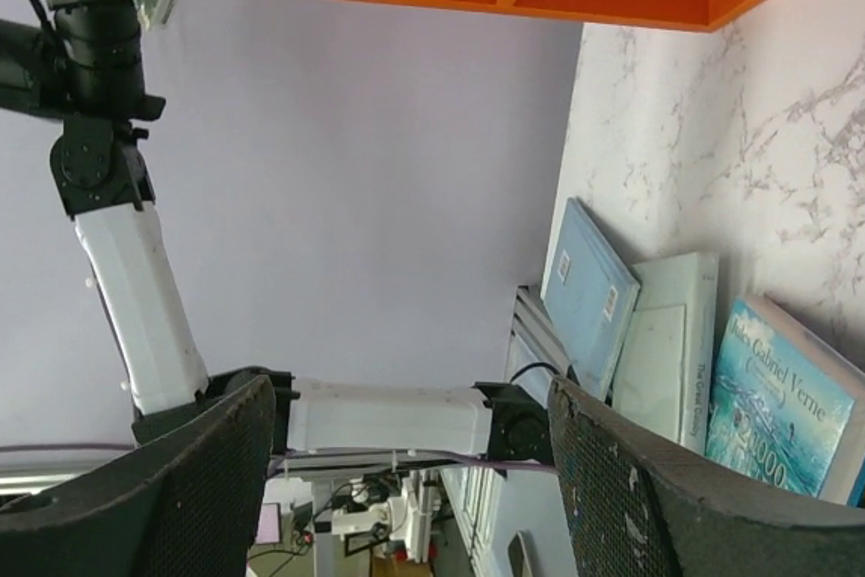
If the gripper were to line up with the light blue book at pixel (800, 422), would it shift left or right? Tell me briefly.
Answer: The light blue book at pixel (800, 422) lies to the gripper's right.
